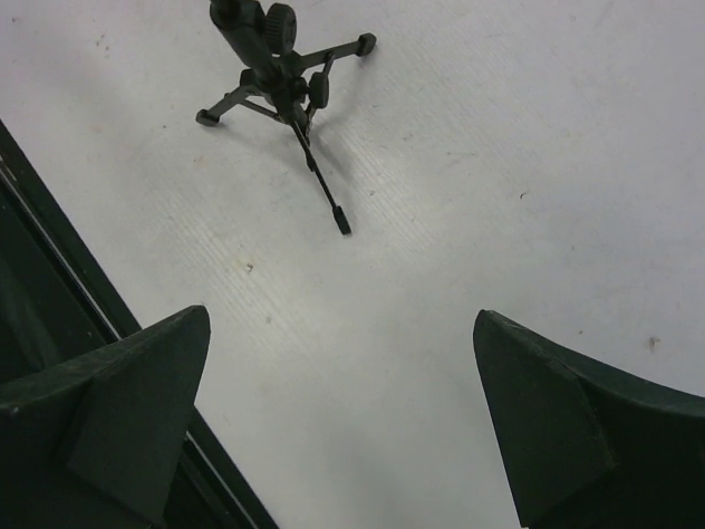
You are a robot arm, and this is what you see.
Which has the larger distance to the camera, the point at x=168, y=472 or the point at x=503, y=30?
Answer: point at x=503, y=30
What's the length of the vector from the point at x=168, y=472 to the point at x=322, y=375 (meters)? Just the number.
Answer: 0.238
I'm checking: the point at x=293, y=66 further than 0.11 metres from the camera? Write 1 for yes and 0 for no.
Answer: 1
